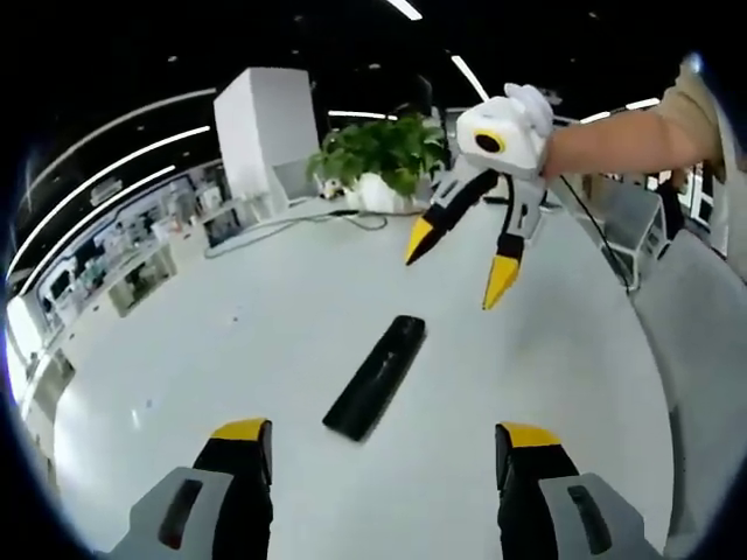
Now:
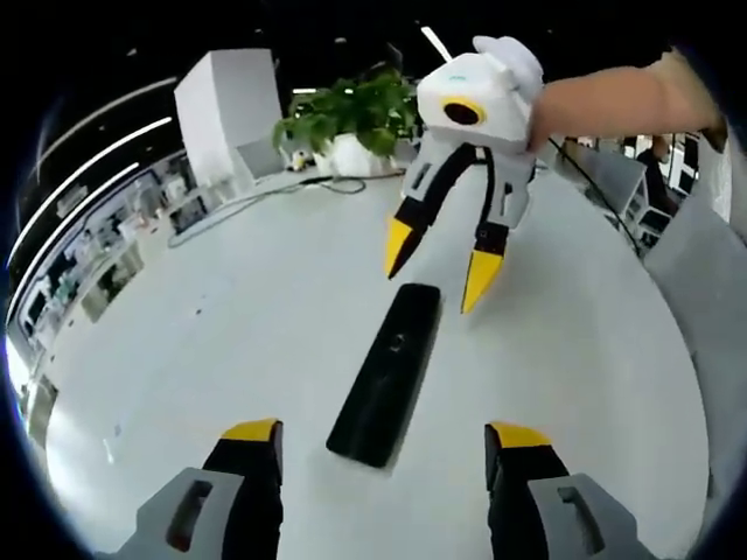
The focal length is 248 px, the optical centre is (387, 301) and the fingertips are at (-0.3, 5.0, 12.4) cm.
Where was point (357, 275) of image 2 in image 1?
[373, 301]
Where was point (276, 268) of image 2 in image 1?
[301, 292]
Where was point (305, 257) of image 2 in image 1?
[327, 284]
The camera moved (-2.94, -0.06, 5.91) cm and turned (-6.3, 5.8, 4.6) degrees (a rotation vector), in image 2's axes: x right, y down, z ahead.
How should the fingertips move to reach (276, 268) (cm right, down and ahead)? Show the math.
In image 1: (301, 292)
Lens distortion: small
Corrected for the turn = (301, 292) rotated by (6.3, -5.8, -4.6) degrees = (269, 272)
Parallax in x = 269 − 276 = -7 px, too small to triangulate
Estimated depth ≈ 29.3 cm
Right of the camera ≈ -14.3 cm
Down from the camera ≈ -4.3 cm
Offset = (right, down, depth) − fingertips = (-14.3, -4.3, 29.3) − (-0.3, 5.0, 12.4) = (-14.0, -9.3, 16.9) cm
Would closing now pinch that exact spot? no
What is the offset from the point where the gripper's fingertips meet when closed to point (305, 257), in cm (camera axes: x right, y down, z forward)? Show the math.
In image 1: (327, 284)
Lens distortion: too large to triangulate
Estimated depth ≈ 30.2 cm
Right of the camera ≈ -10.6 cm
Down from the camera ≈ -5.8 cm
Offset = (right, down, depth) − fingertips = (-10.6, -5.8, 30.2) − (-0.3, 5.0, 12.4) = (-10.3, -10.8, 17.8) cm
Would closing now pinch that exact spot? no
